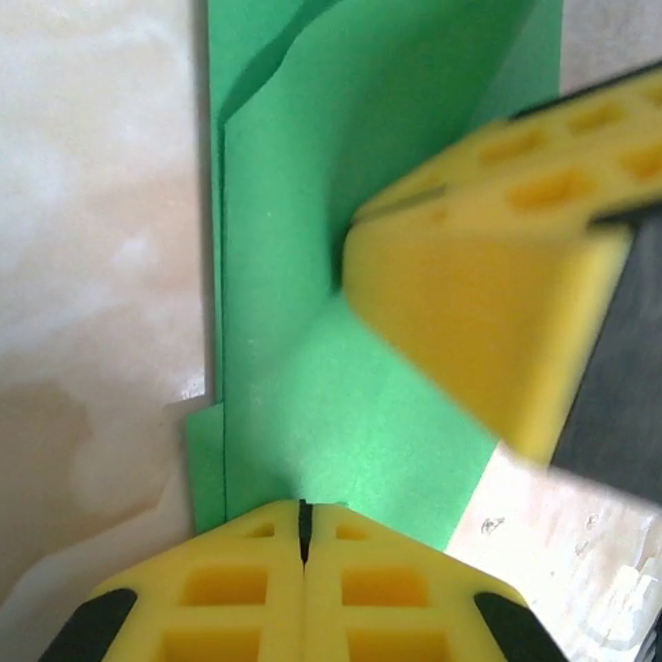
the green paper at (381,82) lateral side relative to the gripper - Right.
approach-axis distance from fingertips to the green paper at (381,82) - 0.029 meters.
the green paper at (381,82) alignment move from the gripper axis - 0.012 meters to the right, then 0.070 meters up.
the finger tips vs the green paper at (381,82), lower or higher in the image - Lower.
